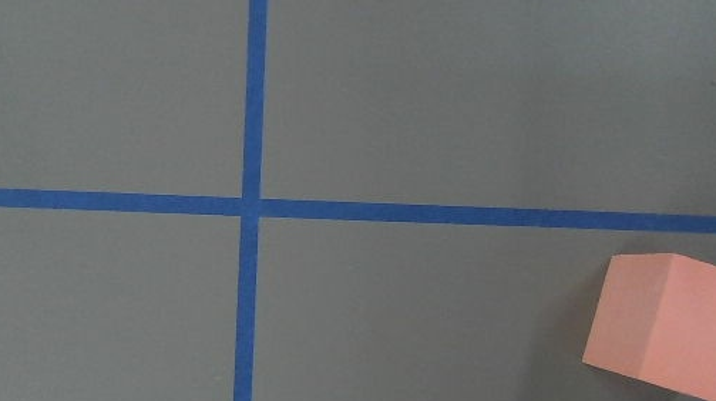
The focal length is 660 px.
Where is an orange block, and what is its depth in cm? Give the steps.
Pixel: (675, 326)
Endpoints: (668, 387), (706, 263)
Span in the image = √((706 - 668)² + (387 - 263)²) = 130 px
Actual span ≈ 6.1 cm
Distance = focal length · actual span / span in the image = 660 · 6.1 / 130 = 31.0 cm
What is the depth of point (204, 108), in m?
0.359
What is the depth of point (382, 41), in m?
0.362
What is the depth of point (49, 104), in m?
0.356
